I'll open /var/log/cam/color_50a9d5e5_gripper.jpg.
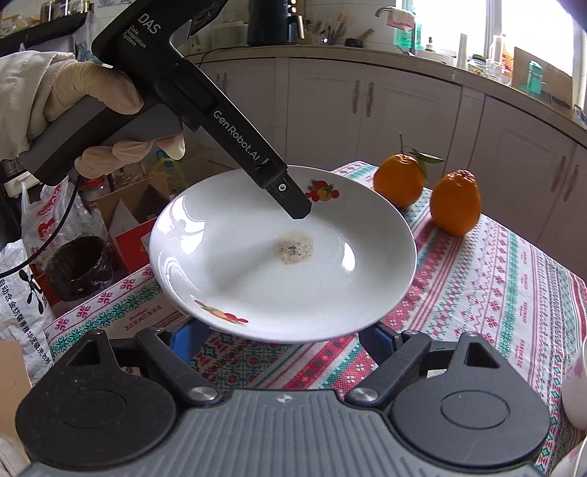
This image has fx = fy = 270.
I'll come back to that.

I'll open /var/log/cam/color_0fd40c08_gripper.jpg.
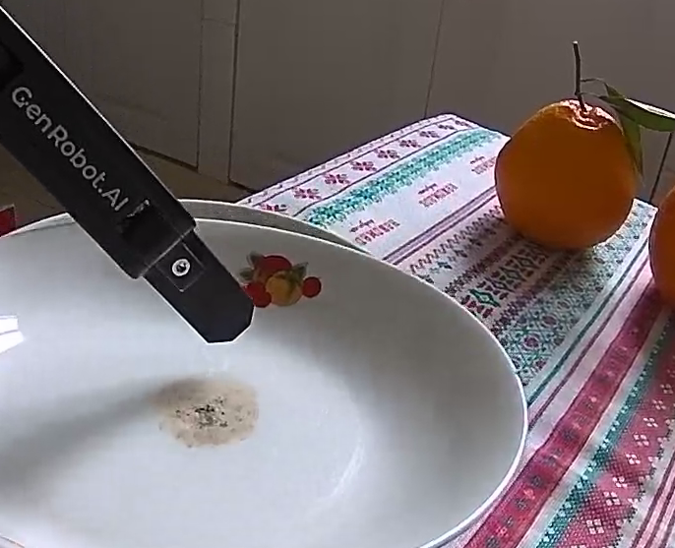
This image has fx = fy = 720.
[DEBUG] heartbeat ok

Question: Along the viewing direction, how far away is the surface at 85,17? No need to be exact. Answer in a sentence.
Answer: Measured from the camera, the surface at 85,17 is 143 cm away.

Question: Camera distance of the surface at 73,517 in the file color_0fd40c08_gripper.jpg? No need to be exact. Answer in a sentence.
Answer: From the lens, the surface at 73,517 in the file color_0fd40c08_gripper.jpg is about 14 cm away.

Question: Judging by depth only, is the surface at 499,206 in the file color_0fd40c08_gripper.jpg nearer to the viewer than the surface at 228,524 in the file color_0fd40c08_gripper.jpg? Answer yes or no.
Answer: No

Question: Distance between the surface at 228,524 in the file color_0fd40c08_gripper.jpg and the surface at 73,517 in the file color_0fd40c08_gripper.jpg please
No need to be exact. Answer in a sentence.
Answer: Measured in 3D, the distance from the surface at 228,524 in the file color_0fd40c08_gripper.jpg to the surface at 73,517 in the file color_0fd40c08_gripper.jpg is 3 cm.

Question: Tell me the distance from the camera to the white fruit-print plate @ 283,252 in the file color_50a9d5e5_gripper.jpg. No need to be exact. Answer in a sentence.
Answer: From where the picture was taken, the white fruit-print plate @ 283,252 in the file color_50a9d5e5_gripper.jpg is about 18 cm away.

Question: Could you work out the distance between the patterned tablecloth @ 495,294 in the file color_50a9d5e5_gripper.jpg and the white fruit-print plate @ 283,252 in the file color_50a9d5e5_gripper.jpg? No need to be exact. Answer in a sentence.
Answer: The distance of the patterned tablecloth @ 495,294 in the file color_50a9d5e5_gripper.jpg from the white fruit-print plate @ 283,252 in the file color_50a9d5e5_gripper.jpg is about 27 cm.

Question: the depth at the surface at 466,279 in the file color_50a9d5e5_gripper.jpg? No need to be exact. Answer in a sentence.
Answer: The range from the camera to the surface at 466,279 in the file color_50a9d5e5_gripper.jpg is 28 cm.

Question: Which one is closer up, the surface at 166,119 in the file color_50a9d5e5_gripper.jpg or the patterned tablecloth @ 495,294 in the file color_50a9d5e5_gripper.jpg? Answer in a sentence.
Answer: Of the surface at 166,119 in the file color_50a9d5e5_gripper.jpg and the patterned tablecloth @ 495,294 in the file color_50a9d5e5_gripper.jpg, the lower depth value goes to the surface at 166,119 in the file color_50a9d5e5_gripper.jpg.

